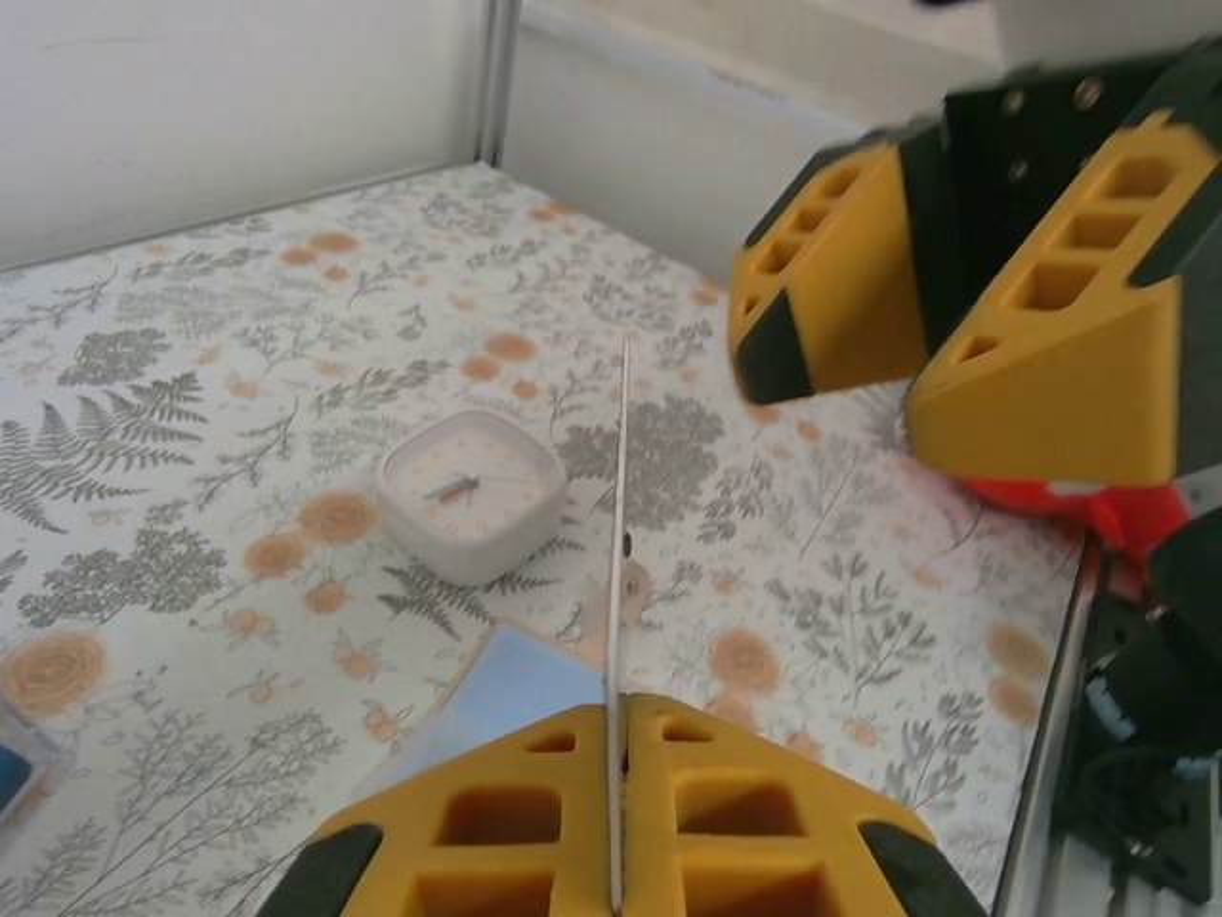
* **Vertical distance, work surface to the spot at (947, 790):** 0 millimetres.
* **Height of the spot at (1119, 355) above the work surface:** 280 millimetres.
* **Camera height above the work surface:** 323 millimetres.
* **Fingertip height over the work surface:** 238 millimetres.
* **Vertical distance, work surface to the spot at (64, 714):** 0 millimetres.
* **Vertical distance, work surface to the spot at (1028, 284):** 281 millimetres.
